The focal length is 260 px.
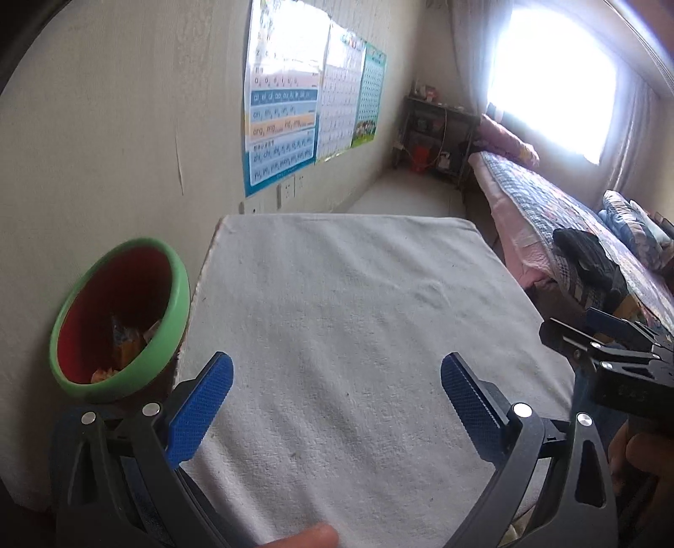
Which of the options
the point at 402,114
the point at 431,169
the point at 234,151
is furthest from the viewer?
the point at 431,169

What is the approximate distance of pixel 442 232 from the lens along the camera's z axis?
1.609ft

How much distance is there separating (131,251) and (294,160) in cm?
61.6

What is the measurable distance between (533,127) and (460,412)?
290.8cm

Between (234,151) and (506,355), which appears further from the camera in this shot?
(234,151)

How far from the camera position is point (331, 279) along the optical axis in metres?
0.36

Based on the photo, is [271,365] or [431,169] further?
[431,169]

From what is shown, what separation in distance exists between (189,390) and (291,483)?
157mm

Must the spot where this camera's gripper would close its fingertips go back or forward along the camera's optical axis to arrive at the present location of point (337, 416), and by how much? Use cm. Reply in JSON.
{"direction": "forward", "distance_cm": 8.8}

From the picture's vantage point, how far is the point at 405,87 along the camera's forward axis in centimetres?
168.4

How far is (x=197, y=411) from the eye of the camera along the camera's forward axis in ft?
0.24

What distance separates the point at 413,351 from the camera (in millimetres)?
283

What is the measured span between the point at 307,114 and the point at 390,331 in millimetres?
759

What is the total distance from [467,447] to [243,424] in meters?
0.22

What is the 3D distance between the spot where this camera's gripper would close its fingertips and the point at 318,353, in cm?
14.4

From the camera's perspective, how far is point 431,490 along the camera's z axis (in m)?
0.17

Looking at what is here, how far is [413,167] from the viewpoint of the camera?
2195 mm

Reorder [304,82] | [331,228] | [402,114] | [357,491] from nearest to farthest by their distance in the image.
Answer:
[357,491], [331,228], [304,82], [402,114]

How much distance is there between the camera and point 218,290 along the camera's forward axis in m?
0.31

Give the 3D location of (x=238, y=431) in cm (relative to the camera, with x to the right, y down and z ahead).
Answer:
(-8.8, 13.2, 19.2)

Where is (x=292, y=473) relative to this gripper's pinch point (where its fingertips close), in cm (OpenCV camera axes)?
(-3.8, 12.4, 4.2)

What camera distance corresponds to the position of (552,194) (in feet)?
3.47

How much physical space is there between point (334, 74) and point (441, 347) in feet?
3.17

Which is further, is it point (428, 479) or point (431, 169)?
point (431, 169)

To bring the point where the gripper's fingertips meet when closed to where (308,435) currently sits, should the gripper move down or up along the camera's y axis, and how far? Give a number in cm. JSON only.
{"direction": "down", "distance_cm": 10.0}

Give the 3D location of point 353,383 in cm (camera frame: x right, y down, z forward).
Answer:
(1.6, 10.0, 24.6)

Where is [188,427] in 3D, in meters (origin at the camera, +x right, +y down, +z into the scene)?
(-0.049, 0.048, 0.066)
